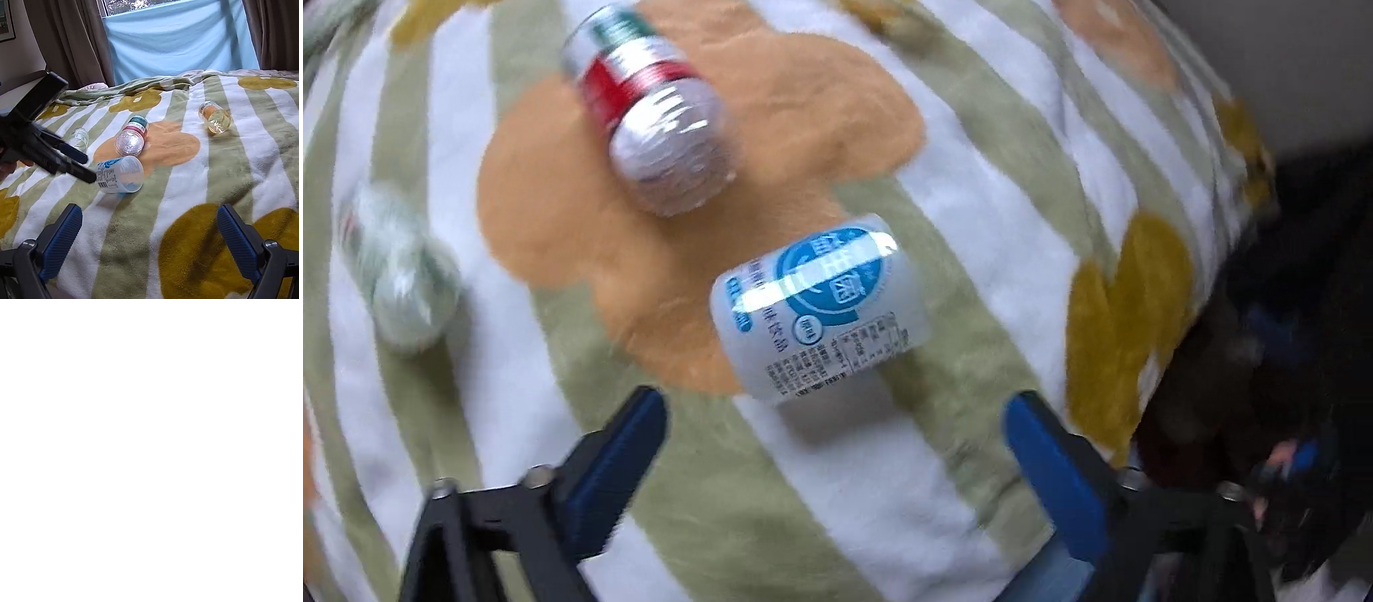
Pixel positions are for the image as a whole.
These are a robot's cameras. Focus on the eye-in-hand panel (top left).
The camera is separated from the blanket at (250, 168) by 26.2 centimetres.
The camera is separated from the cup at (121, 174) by 26.2 centimetres.
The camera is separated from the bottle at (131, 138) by 38.4 centimetres.
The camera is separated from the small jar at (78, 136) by 45.6 centimetres.
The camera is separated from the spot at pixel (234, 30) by 93.0 centimetres.
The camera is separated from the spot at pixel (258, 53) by 85.7 centimetres.
